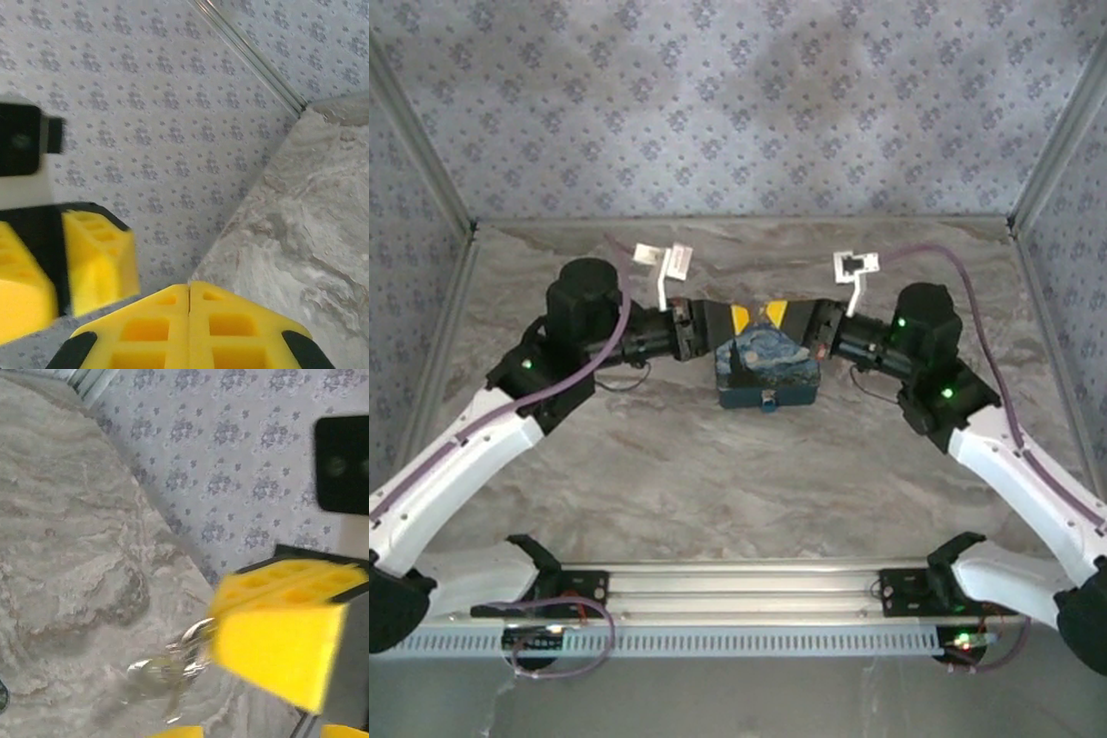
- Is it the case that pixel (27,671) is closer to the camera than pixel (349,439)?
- no
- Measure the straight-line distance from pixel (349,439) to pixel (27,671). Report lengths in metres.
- roughly 0.402 m
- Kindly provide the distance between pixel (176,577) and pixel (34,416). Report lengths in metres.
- My estimate is 0.319 m.
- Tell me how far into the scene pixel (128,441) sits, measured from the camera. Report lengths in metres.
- 0.865 m from the camera.
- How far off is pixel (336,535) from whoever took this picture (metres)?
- 0.684 m.
